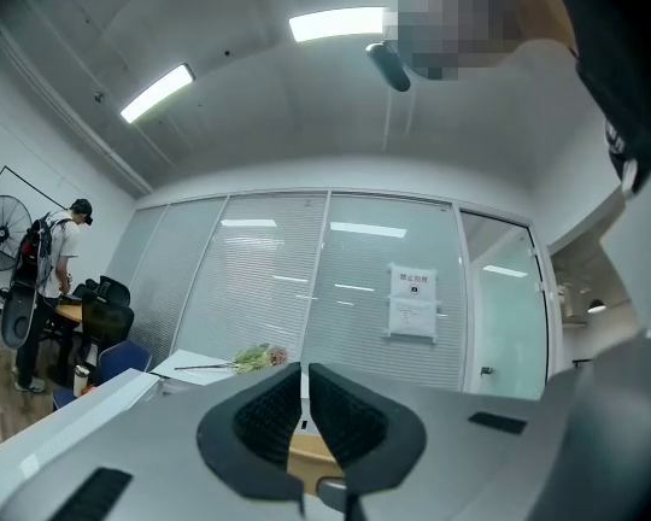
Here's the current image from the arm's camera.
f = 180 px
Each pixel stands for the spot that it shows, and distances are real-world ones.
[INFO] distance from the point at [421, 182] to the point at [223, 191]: 2.25 metres
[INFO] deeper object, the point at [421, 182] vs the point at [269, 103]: The point at [269, 103]
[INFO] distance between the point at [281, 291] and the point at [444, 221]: 1.52 metres
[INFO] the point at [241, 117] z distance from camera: 2.23 metres
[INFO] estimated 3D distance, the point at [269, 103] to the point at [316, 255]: 2.35 metres
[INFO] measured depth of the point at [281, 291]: 1.38 metres
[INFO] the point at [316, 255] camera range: 1.48 metres
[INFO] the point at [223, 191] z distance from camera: 2.01 metres
